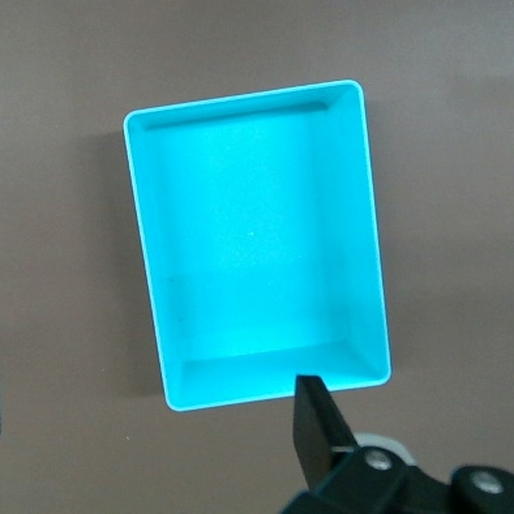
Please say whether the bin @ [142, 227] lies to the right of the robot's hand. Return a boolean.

false

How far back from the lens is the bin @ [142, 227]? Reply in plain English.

It's about 51.7 centimeters away.

